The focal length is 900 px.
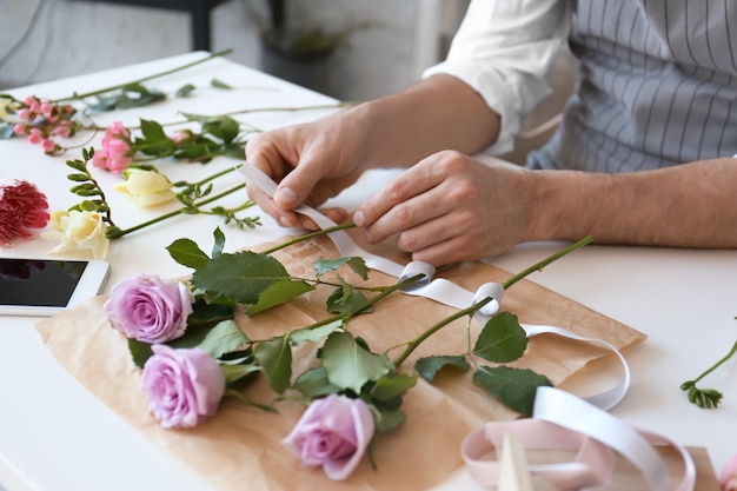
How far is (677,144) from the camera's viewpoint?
1278mm

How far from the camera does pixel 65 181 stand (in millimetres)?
1126

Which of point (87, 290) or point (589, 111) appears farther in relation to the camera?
point (589, 111)

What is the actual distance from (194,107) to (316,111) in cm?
19

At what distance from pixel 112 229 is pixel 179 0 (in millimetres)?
1891

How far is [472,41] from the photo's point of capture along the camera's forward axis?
1.39 m

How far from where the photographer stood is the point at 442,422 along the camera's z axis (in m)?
0.71

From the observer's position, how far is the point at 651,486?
0.63 m

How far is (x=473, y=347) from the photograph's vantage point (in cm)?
79

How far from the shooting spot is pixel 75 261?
937 millimetres

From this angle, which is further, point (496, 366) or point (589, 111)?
point (589, 111)

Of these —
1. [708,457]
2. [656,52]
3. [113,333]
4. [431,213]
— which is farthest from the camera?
[656,52]

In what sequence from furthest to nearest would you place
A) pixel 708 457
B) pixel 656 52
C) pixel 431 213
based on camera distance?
1. pixel 656 52
2. pixel 431 213
3. pixel 708 457

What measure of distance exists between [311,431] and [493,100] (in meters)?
0.82

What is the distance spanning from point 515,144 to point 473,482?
3.21 ft

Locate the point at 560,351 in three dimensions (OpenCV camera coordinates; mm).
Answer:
(173, 95, 811)

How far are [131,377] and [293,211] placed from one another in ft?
1.09

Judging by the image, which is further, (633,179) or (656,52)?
(656,52)

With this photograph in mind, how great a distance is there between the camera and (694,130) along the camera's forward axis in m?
1.25

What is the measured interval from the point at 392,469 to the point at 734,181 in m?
0.60

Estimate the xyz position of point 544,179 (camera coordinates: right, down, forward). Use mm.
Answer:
(203, -76, 1038)

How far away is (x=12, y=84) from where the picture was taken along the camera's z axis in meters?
3.46

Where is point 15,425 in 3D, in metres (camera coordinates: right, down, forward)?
(-0.27, 0.14, 0.70)
